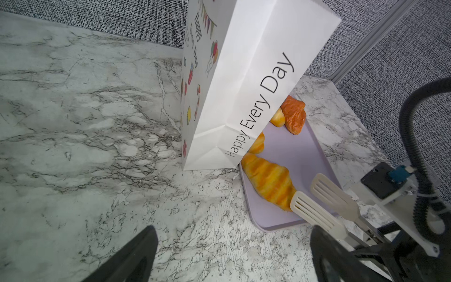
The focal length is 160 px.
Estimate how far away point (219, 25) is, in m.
0.133
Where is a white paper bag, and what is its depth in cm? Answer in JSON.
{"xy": [254, 43], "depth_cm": 13.5}
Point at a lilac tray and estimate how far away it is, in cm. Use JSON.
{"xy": [296, 152], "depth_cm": 42.4}
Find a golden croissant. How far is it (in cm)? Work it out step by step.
Position in the image: (268, 175)
Opposite edges: (260, 195), (278, 165)
Size in the image = sqrt((278 - 260)^2 + (195 - 165)^2) = 35 px
True size: about 6.7 cm
Distance from the camera = focal length * true size / size in the image = 160 * 6.7 / 35 = 30.6 cm
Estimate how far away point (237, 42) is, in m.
0.128
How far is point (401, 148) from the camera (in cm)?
59.2
